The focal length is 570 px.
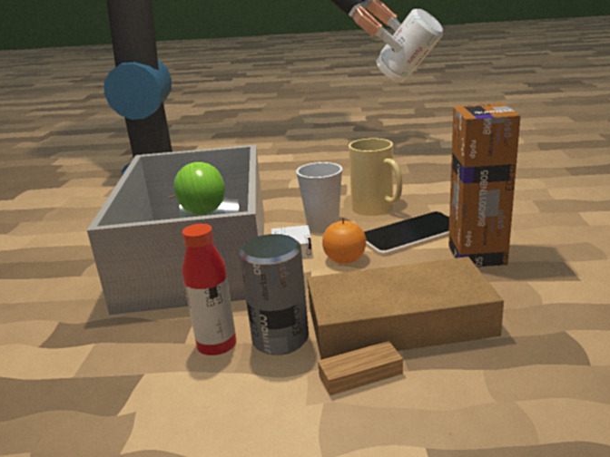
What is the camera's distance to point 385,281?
66.3 centimetres

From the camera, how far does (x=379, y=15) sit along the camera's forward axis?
3.701 feet

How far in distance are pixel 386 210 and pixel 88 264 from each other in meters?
0.480

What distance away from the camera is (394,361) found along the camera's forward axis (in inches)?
22.59

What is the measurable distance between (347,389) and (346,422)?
0.044 meters

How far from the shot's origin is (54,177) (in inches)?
50.14

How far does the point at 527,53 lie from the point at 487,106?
72.65 inches

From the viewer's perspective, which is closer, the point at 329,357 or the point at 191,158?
the point at 329,357

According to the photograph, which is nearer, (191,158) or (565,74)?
(191,158)

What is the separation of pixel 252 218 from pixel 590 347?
0.408m

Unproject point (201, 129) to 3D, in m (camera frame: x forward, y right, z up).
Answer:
(1.569, -0.282, 0.273)

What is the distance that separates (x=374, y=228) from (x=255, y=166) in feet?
0.685

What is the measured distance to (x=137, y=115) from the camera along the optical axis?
108.7 centimetres

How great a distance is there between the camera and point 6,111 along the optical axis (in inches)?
77.43

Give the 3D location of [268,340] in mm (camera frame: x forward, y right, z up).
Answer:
(620, -40, -122)

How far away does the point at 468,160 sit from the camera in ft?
2.317

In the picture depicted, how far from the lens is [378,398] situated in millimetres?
555

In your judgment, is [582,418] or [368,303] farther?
[368,303]

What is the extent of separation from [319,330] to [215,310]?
11.5 cm

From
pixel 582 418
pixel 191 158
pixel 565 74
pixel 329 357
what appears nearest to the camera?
pixel 582 418

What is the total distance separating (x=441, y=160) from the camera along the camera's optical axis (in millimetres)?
1184

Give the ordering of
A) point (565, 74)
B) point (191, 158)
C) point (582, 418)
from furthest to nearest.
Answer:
point (565, 74), point (191, 158), point (582, 418)

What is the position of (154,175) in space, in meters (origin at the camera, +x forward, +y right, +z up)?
(0.965, -0.252, 0.089)
